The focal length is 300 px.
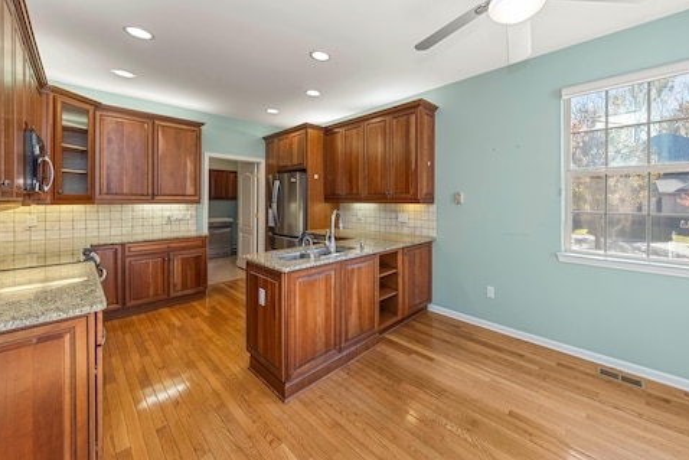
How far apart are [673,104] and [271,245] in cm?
496

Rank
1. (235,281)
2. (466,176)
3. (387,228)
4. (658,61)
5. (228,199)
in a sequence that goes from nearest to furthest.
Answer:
(658,61)
(466,176)
(387,228)
(235,281)
(228,199)

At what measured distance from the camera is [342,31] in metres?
2.26

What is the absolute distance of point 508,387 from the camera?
2.09 metres

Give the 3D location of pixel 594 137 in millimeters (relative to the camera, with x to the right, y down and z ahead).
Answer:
(2121, -783, 2183)

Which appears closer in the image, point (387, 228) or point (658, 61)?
point (658, 61)

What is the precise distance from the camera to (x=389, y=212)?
4.03 m

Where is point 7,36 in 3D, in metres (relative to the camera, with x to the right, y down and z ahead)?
(-1.49, -0.89, 1.54)

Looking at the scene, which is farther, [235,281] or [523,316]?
[235,281]

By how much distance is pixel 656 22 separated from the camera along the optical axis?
1.78 metres

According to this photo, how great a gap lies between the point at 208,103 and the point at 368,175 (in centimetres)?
237

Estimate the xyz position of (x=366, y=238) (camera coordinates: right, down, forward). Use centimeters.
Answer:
(31, 9, 360)

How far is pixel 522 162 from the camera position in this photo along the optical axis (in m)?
2.61

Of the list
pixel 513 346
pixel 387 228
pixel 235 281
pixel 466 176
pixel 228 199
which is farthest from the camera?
pixel 228 199

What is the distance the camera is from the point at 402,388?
7.15 ft

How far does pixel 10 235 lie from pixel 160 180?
4.61 feet

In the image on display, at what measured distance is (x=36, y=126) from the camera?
2598mm

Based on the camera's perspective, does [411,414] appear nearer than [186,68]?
Yes

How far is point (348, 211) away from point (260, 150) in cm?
193

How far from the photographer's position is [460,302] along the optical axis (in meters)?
3.25

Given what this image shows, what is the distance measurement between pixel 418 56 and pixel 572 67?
4.38 feet

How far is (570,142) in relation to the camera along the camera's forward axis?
2.31 m

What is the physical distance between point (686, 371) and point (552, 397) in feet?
3.29
